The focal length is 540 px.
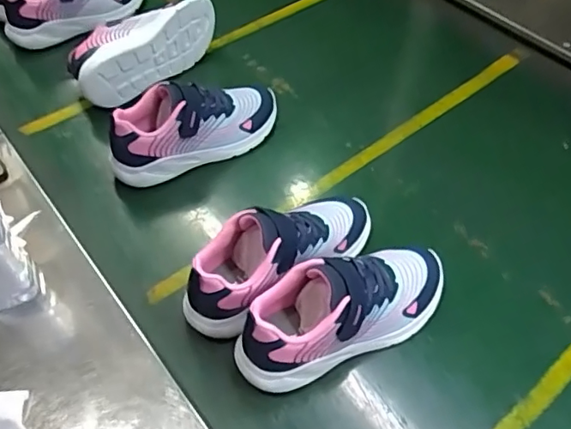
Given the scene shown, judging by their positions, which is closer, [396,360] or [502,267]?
[396,360]

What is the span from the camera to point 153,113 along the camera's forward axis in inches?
27.94

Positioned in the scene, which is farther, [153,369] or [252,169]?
[252,169]

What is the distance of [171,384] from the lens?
52.2 centimetres

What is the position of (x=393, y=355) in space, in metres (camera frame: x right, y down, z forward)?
(0.115, 0.149, 0.569)

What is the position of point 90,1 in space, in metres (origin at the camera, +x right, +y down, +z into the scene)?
(-0.315, -0.344, 0.866)

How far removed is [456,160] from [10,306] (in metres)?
0.635

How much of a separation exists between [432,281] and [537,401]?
0.506ft

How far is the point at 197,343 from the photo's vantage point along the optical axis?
575mm

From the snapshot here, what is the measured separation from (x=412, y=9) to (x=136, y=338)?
2.443 feet

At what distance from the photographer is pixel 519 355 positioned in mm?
572

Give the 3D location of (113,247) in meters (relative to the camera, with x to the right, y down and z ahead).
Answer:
(-0.208, 0.040, 0.649)

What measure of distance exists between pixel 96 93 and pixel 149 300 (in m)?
0.347

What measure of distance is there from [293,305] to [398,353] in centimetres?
12.3

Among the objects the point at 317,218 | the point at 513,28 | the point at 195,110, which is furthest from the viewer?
the point at 513,28

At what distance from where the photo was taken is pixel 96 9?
87.9 centimetres

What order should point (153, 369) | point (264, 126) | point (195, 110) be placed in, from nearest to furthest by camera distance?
point (153, 369) < point (195, 110) < point (264, 126)

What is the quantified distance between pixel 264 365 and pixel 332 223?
0.597ft

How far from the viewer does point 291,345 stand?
0.494 meters

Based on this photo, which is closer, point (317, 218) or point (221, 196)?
point (317, 218)

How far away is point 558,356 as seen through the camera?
0.568 m

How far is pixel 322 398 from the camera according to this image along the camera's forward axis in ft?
1.774

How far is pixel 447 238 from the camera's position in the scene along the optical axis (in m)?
0.658
